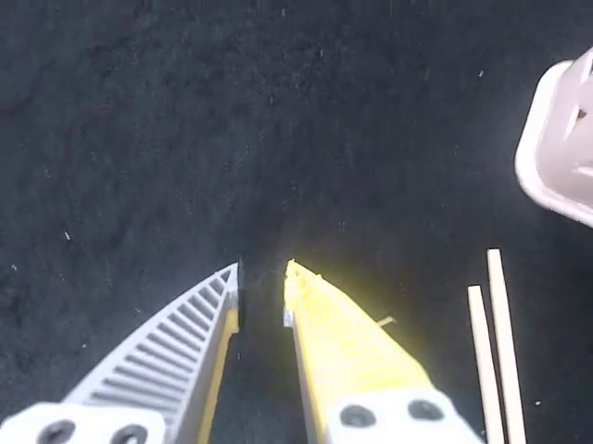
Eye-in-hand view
Input: Does the camera see the spot at pixel x=315, y=285 from a shorter distance than the spot at pixel x=577, y=262? (yes/no)
Output: Yes
Input: I'd like the distance from the camera to the spot at pixel x=89, y=98.
Output: The camera is 0.176 m from the spot at pixel x=89, y=98.
Input: How far is the spot at pixel x=284, y=229 from where the picture was taken?
Output: About 0.170 m from the camera.
Input: Distance, the spot at pixel x=315, y=285 to the spot at pixel x=261, y=412?
Output: It's about 0.068 m.
Input: I want to know how far the spot at pixel x=211, y=141 is from the camera.
Output: 0.175 m, roughly.
Input: How far is the spot at pixel x=284, y=229 located from the spot at pixel x=211, y=141?
Output: 0.048 m
Input: Is the spot at pixel x=418, y=156 less than 0.1 m from the camera? (yes/no)
Output: No
